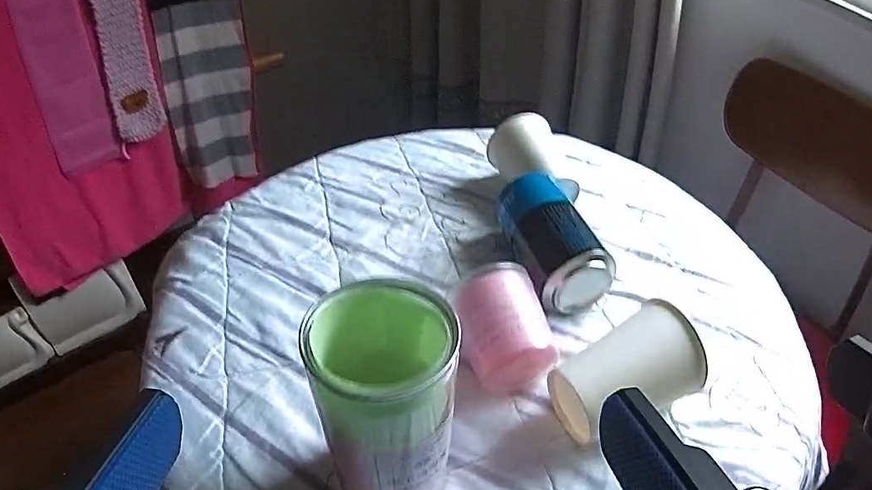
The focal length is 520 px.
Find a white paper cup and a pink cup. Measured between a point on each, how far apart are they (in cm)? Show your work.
White paper cup: pixel (656, 353), depth ≈ 26.9 cm
Pink cup: pixel (507, 334), depth ≈ 30.7 cm
Difference across the image ≈ 8.5 cm
Depth difference = 30.7 - 26.9 = 3.8 cm
Distance = √(difference across the image² + depth difference²) = √(8.5² + 3.8²) = 9.3 cm
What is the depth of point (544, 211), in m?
0.39
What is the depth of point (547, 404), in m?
0.32
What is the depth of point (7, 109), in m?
0.80
